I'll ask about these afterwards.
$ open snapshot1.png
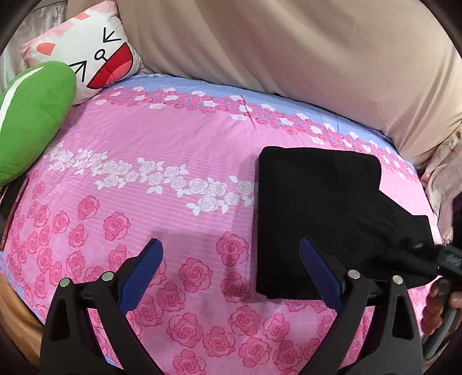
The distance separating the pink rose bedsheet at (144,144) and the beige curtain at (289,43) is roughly 0.40 m.
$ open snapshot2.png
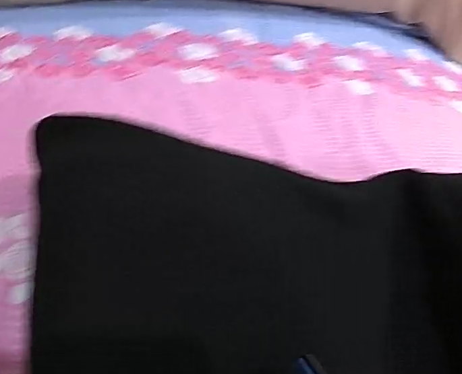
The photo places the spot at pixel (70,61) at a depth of 0.39 m.
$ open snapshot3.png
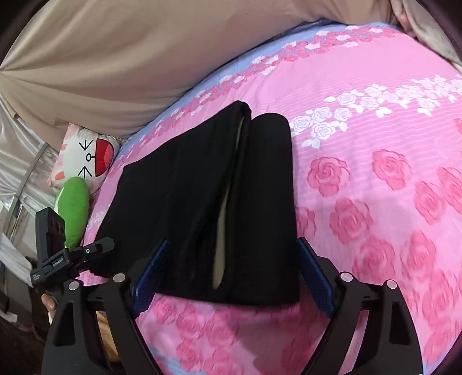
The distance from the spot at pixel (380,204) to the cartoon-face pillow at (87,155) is 1.02 m.
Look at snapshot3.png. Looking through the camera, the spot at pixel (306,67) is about 0.22 m away.
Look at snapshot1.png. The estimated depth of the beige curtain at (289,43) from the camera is 0.31 m.
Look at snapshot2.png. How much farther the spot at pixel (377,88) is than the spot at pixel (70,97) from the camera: 0.15 m.
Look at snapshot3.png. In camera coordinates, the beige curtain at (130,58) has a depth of 0.34 m.
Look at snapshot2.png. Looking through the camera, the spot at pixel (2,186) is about 0.25 m away.
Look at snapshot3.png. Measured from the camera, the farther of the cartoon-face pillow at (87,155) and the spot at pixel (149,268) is the cartoon-face pillow at (87,155).
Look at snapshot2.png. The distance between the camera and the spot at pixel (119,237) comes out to 0.20 m.
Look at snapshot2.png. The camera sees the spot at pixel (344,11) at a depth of 0.60 m.
